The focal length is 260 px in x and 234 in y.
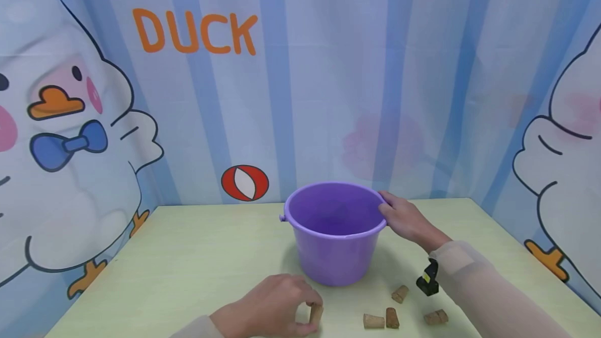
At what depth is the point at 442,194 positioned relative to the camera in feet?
2.73

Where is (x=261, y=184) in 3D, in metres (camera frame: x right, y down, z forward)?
(-0.119, 0.051, 0.792)

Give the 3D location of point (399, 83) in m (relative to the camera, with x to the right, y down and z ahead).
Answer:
(0.248, -0.234, 0.650)

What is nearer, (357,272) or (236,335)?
(236,335)

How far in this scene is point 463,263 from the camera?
0.35 metres

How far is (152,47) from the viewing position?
605mm

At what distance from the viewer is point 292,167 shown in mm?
764

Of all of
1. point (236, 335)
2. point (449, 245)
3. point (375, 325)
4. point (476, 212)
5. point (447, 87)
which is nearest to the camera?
point (236, 335)

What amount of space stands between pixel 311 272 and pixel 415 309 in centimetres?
20.7

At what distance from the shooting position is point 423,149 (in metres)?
0.74

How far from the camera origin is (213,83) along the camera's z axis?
647 millimetres

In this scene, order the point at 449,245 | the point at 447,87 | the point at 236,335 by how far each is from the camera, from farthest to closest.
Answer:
the point at 447,87, the point at 449,245, the point at 236,335

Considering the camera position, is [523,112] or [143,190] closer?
[523,112]

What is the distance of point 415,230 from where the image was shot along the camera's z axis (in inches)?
16.62

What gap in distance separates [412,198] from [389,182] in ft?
0.36

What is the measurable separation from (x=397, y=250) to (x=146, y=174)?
0.72m

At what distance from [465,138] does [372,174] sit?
27.6 centimetres

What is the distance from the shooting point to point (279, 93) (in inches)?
26.08

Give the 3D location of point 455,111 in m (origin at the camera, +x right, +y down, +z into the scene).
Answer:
(0.408, -0.168, 0.685)

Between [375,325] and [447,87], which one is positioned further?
[447,87]

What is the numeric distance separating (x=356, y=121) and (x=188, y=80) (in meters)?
0.44

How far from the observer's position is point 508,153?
66.0cm

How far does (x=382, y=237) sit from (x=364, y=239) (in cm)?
22.4
